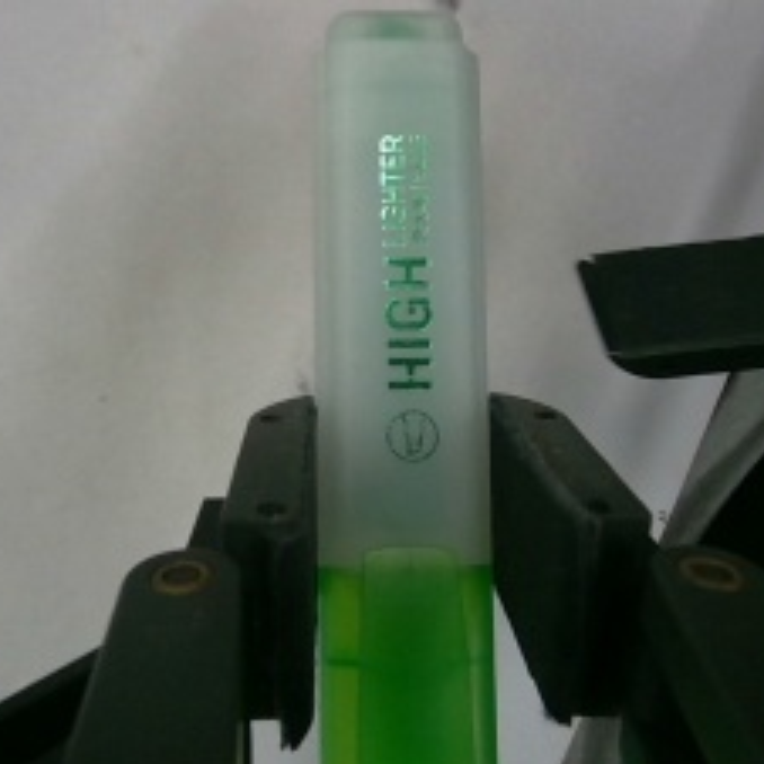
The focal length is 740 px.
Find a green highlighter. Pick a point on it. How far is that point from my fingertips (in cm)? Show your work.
Where the fingertips would meet: at (403, 454), depth ≈ 11.4 cm
Green highlighter: at (403, 461), depth ≈ 8.6 cm
Forward = object depth - fingertip depth = 8.6 - 11.4 = -2.8 cm
Right of the fingertips ≈ -0.2 cm
Down from the fingertips ≈ -0.1 cm
Straight-line distance = sqrt(forward^2 + right^2 + down^2) = sqrt((-2.8)^2 + (-0.2)^2 + (-0.1)^2) = 2.8 cm
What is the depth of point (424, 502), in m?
0.086
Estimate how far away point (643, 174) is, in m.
0.220
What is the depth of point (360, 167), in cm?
8.9
